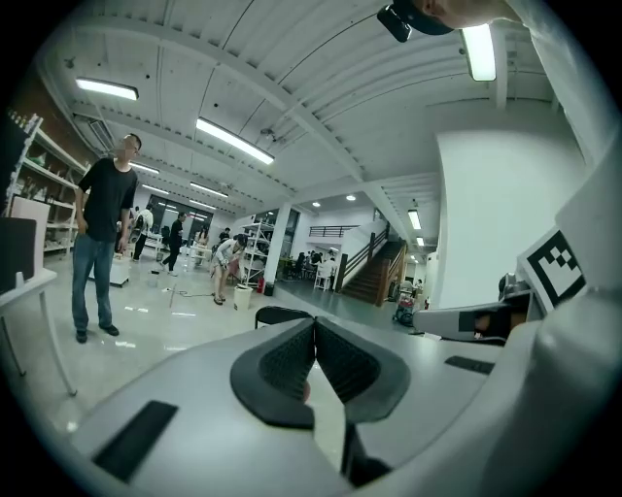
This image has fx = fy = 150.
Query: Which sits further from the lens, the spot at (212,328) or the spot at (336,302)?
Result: spot at (336,302)
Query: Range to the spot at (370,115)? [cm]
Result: 133
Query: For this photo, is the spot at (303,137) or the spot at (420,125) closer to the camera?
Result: spot at (420,125)
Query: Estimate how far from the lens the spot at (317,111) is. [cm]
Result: 143
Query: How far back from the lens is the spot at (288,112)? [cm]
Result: 127
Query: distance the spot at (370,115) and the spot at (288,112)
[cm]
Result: 95
